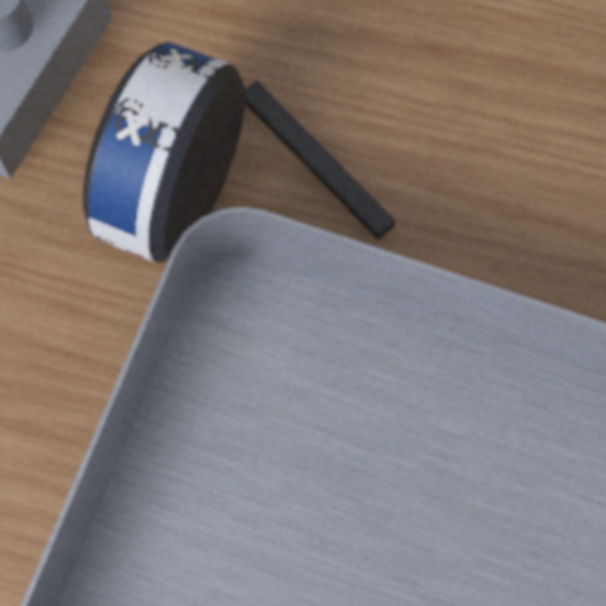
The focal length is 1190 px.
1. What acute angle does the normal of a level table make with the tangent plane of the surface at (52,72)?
1 degree.
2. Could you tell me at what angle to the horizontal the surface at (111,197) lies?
55 degrees.
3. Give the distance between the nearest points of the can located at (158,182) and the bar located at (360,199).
2 cm.
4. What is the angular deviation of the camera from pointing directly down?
19 degrees.
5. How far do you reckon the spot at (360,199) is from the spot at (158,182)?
11 cm.
